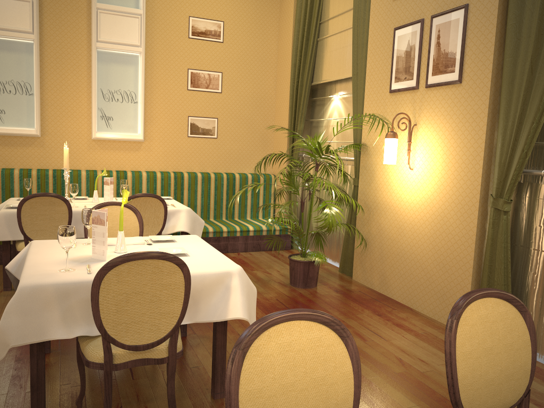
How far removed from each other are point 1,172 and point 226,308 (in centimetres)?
450

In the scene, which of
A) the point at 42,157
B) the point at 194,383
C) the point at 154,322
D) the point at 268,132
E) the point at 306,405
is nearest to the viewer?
the point at 306,405

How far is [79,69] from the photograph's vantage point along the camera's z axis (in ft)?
19.8

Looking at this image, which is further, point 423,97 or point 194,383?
point 423,97

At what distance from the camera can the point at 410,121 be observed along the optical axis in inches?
168

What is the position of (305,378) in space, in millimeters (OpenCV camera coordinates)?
(95, 501, 1352)

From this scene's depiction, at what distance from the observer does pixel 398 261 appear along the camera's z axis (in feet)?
14.9

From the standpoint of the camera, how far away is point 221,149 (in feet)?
22.7

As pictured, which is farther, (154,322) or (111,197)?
(111,197)

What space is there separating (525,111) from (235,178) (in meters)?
4.24

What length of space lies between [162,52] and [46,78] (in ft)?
4.98

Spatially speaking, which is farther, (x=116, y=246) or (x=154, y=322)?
(x=116, y=246)

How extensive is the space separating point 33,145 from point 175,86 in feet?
6.51

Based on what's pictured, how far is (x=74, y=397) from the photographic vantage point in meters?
2.61

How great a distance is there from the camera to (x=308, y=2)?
614 centimetres

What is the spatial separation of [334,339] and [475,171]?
9.04 ft

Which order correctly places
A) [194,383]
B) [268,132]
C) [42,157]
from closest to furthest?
[194,383] < [42,157] < [268,132]

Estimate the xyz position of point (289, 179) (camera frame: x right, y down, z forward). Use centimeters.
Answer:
(18, -26, 487)

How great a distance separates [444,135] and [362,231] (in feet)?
4.93

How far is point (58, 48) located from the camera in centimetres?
590

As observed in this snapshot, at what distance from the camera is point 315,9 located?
614 cm

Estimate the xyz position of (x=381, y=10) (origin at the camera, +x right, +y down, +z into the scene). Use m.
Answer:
(1.11, -1.95, 4.77)

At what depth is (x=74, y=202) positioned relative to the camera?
5016mm
